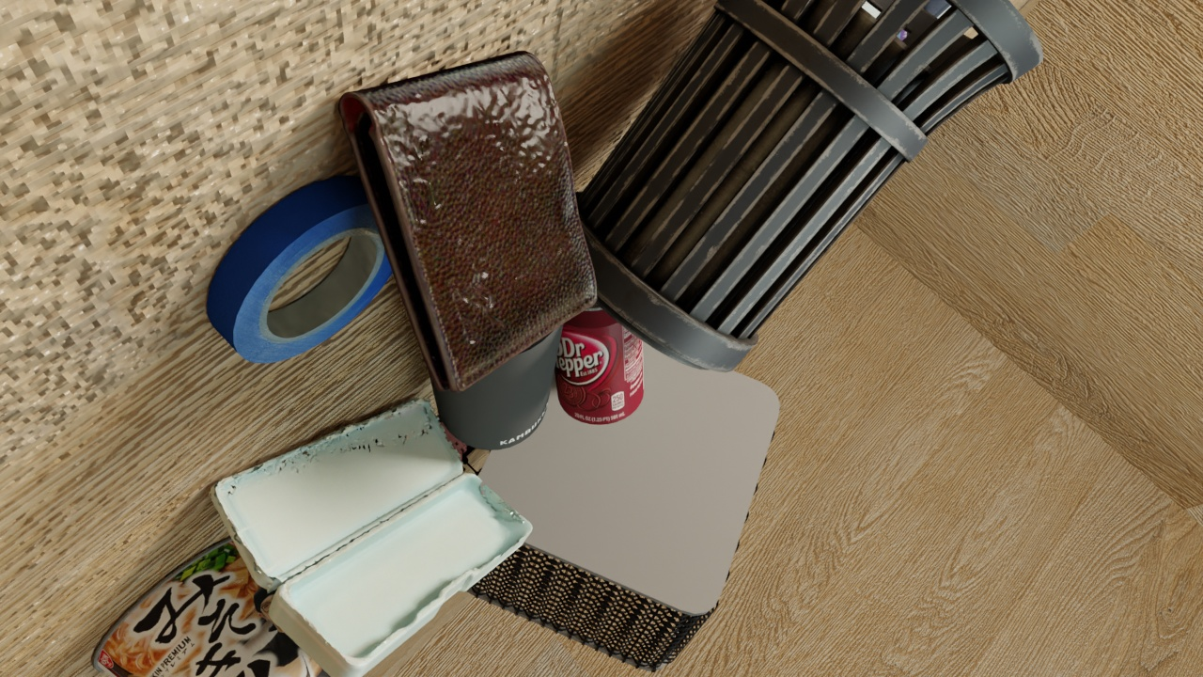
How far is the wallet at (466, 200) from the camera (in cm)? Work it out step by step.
Edge pixels: (433, 72), (526, 351)
True size: about 12.1 cm
Size in pixels = sqrt((526 - 433)^2 + (351 - 72)^2) = 294 px
Focal length: about 860 px
Distance from the camera = focal length * true size / size in pixels = 860 * 12.1 / 294 = 35.4 cm
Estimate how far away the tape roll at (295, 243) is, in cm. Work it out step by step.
Edge pixels: (216, 330), (373, 213)
True size: about 8.3 cm
Size in pixels = sqrt((373 - 216)^2 + (330 - 213)^2) = 196 px
Distance from the camera = focal length * true size / size in pixels = 860 * 8.3 / 196 = 36.4 cm
